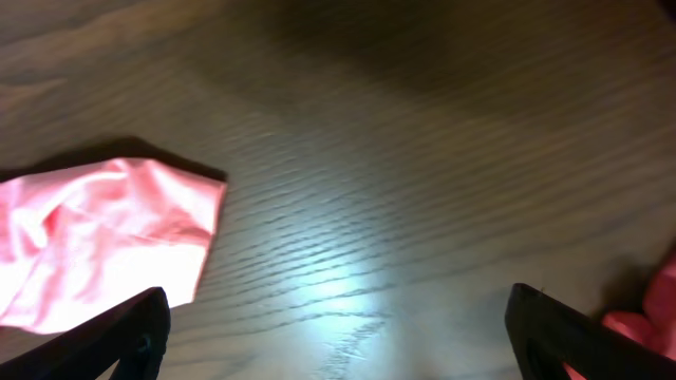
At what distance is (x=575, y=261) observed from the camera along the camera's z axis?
18.0 centimetres

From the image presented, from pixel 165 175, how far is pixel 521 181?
0.597 ft

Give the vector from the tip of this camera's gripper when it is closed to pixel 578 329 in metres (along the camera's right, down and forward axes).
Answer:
(0.050, -0.006, -0.026)

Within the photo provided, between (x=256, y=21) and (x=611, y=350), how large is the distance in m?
0.17

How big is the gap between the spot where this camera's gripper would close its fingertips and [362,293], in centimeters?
10.1

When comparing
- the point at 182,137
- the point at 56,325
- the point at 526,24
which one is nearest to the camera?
the point at 526,24

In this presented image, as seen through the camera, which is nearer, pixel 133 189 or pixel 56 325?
pixel 133 189

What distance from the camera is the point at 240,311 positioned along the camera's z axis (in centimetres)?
19.9

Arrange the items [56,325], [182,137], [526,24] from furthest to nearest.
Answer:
[56,325]
[182,137]
[526,24]

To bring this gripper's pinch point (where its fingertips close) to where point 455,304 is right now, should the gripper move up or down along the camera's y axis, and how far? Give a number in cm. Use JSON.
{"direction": "down", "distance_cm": 3.0}

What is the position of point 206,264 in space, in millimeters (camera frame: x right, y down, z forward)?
(-72, 43, 193)

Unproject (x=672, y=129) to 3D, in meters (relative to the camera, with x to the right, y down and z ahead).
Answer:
(0.159, -0.028, 0.160)

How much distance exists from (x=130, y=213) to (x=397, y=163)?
0.14 meters

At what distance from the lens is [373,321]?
0.20 meters

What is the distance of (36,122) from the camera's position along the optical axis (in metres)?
0.18

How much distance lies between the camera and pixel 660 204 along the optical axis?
0.17 m

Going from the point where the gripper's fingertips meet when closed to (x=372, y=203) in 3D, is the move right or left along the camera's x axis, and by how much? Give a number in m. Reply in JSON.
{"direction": "right", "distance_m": 0.020}

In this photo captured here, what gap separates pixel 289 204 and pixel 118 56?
111mm

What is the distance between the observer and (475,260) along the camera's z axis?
183 millimetres

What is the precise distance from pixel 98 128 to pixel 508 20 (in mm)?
206

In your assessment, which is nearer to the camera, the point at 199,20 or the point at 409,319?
the point at 199,20

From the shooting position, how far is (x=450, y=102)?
0.16 meters

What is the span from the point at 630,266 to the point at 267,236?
192mm

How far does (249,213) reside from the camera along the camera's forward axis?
0.18 m

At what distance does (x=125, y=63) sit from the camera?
16.7 cm

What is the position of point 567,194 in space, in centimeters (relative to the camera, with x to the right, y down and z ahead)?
(11.7, 0.3, 17.1)

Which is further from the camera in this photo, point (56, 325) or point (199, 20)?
point (56, 325)
